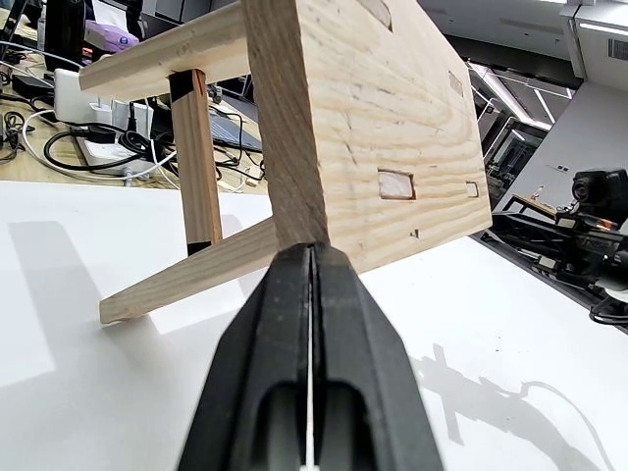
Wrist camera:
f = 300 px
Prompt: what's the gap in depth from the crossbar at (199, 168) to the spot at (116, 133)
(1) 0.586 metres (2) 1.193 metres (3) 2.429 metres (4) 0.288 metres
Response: 4

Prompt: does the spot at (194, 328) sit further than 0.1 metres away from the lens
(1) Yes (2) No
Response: 1

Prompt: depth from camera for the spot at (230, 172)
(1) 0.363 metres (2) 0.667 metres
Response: 2

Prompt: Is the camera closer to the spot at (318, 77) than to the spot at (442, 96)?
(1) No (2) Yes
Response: 2

